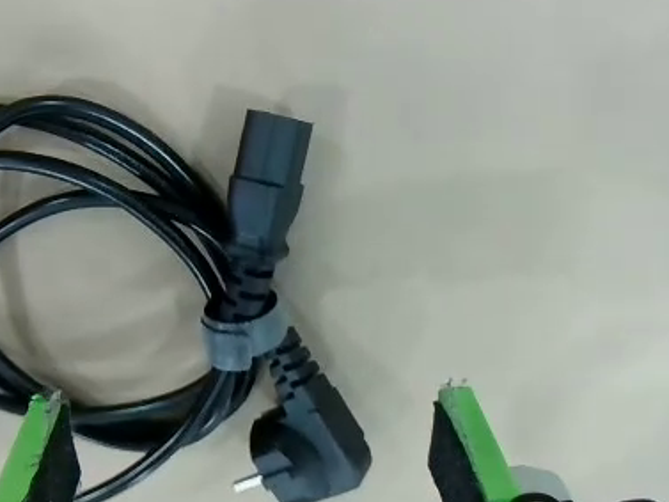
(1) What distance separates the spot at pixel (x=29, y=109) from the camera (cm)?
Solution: around 16.7 centimetres
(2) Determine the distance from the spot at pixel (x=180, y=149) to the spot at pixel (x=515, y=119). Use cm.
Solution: around 11.0 centimetres
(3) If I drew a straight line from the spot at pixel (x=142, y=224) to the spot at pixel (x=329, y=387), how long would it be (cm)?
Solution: around 8.2 centimetres
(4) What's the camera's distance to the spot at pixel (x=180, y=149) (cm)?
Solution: around 19.3 centimetres
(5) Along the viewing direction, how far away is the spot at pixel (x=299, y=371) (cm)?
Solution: around 20.3 centimetres
